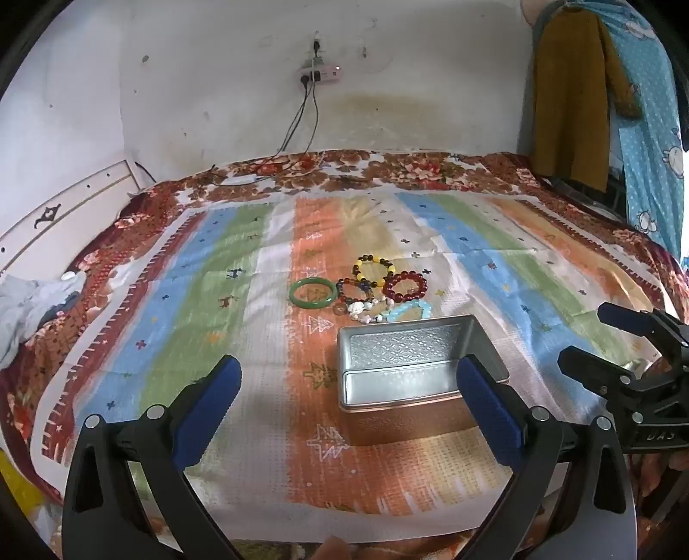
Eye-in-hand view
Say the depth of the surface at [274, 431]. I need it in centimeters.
21.7 centimeters.
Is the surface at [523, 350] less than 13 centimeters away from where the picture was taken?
No.
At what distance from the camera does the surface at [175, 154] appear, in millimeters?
936 millimeters.
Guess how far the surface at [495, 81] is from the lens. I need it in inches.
35.6 inches.
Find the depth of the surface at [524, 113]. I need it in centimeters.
101.2 centimeters.
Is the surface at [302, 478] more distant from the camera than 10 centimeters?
Yes.
